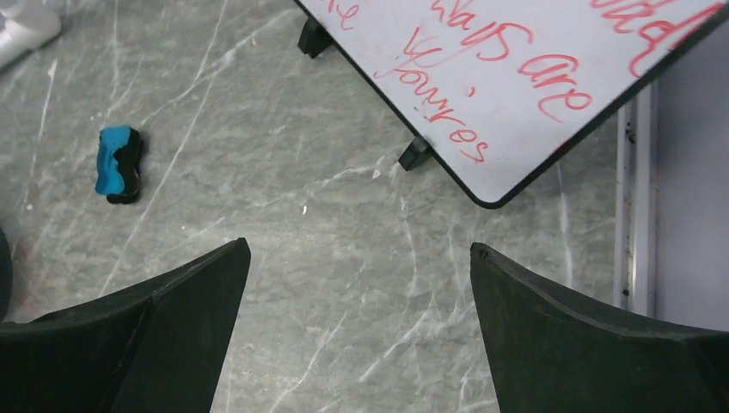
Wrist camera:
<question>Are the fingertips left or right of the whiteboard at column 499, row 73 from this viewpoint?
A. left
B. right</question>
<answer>A. left</answer>
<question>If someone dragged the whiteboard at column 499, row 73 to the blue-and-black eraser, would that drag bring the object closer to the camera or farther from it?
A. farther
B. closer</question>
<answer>A. farther</answer>
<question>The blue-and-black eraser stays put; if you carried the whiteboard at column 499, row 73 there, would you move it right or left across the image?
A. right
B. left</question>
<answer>B. left</answer>
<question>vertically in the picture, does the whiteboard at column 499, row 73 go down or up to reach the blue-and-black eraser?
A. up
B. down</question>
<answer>B. down</answer>
